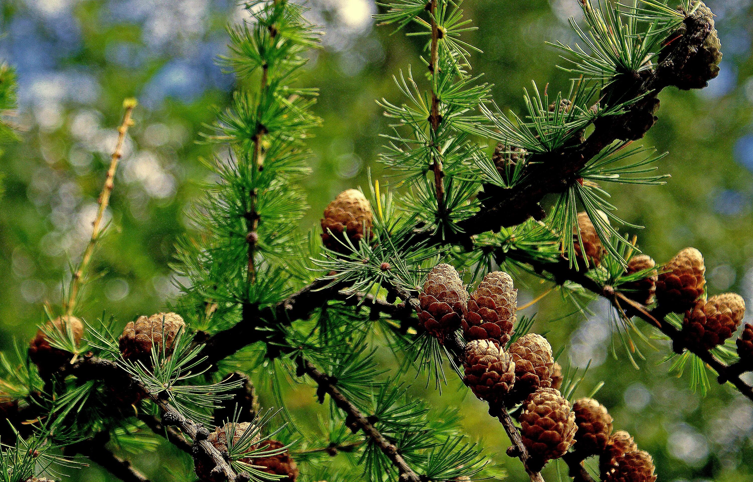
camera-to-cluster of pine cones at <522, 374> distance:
10.7 in
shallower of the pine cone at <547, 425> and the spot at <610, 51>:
the pine cone at <547, 425>
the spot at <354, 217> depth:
14.9 in
